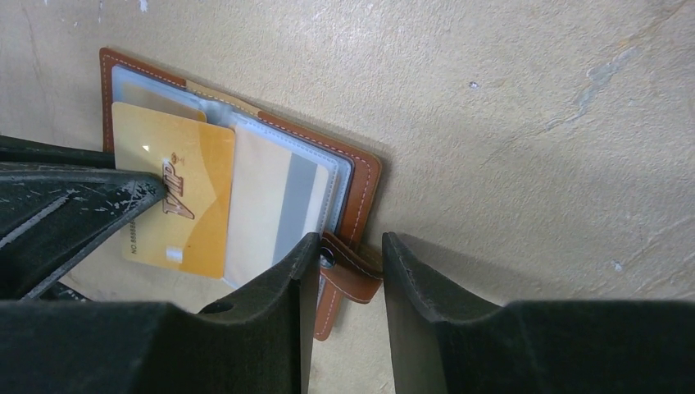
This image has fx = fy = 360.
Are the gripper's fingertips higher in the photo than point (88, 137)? No.
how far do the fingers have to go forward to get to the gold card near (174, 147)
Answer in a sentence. Along the tool axis, the gold card near (174, 147) sits beyond the tool tip by 3.7 cm.
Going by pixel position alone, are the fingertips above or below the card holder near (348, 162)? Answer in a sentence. The fingertips appear below the card holder near (348, 162) in the shot.
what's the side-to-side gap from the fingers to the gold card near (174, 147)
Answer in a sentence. The lateral offset of the gold card near (174, 147) from the gripper fingertips is 7.9 cm to the left.
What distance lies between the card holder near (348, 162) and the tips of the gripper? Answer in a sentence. The card holder near (348, 162) sits 3.2 cm from the gripper's fingertips.
